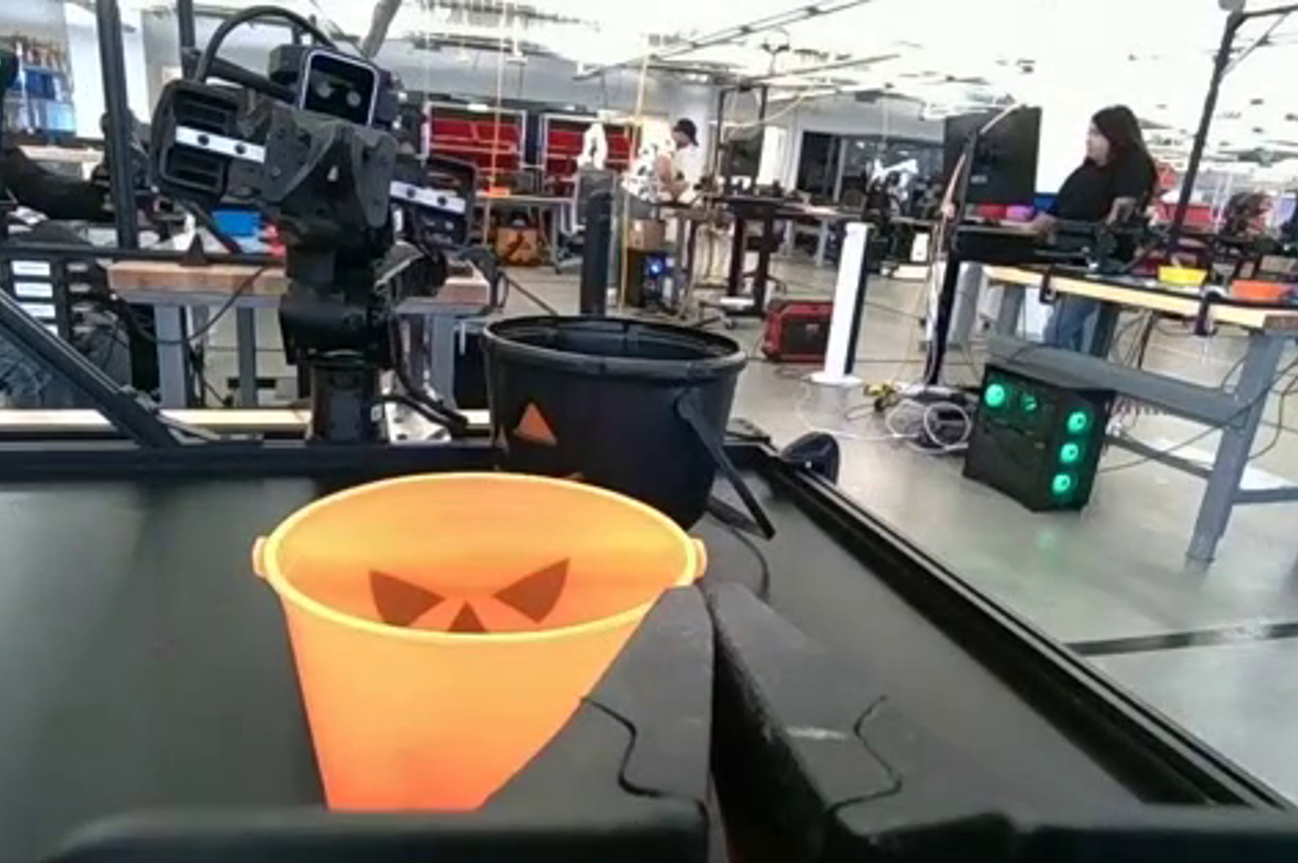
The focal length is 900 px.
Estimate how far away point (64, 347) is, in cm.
64.7
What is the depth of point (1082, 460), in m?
3.303
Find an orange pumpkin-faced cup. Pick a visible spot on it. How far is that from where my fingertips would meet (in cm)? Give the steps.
Where the fingertips would meet: pixel (701, 642), depth ≈ 10.9 cm
Orange pumpkin-faced cup: pixel (471, 586), depth ≈ 38.0 cm
Forward = object depth − fingertip depth = 38.0 − 10.9 = 27.1 cm
Right of the fingertips ≈ -7.1 cm
Down from the fingertips ≈ 2.2 cm
Distance = √(forward² + right² + down²) = √(27.1² + (-7.1)² + 2.2²) = 28.1 cm
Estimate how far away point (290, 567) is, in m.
0.305
